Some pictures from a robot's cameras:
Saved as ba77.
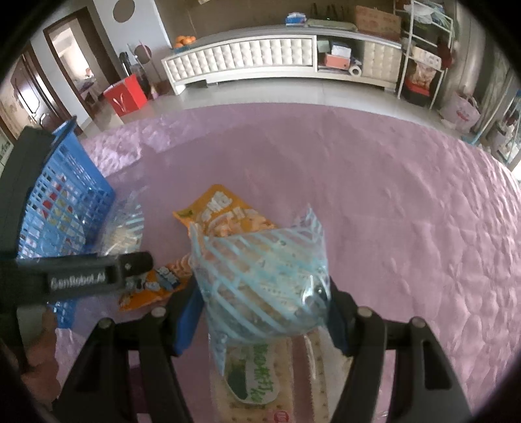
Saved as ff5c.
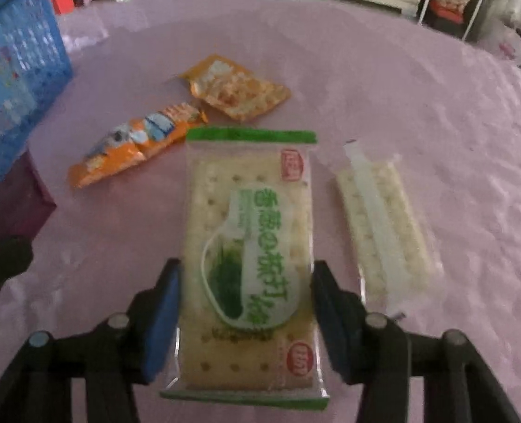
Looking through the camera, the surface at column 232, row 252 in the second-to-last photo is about 9.2cm away.
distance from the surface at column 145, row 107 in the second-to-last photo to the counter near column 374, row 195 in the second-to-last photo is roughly 195.6cm
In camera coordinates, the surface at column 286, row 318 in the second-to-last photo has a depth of 7.7cm.
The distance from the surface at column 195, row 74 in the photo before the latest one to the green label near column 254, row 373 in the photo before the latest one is 167.4cm.
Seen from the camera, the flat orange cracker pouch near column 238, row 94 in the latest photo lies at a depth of 20.4cm.
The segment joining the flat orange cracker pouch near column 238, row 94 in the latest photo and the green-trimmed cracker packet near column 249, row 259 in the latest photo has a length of 14.3cm.
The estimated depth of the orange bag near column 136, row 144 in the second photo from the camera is 16.6cm.
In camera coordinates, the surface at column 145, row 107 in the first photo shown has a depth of 137.3cm.
